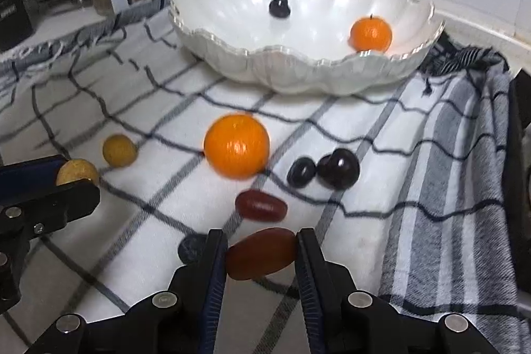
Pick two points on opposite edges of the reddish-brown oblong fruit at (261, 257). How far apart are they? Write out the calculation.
Physical size ≈ 1.6 cm
Edge pixels: (254, 232), (267, 274)
Size in the image = √((267 - 254)² + (274 - 232)²) = 44 px
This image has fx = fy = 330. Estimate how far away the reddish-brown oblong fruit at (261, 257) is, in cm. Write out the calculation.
Depth = focal length · physical size / size in the image = 330 · 1.6 / 44 = 12.0 cm
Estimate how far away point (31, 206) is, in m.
0.11
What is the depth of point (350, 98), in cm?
28.3
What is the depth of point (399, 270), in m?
0.15
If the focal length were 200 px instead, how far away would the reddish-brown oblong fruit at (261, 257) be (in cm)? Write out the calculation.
Depth = focal length · physical size / size in the image = 200 · 1.6 / 44 = 7.3 cm
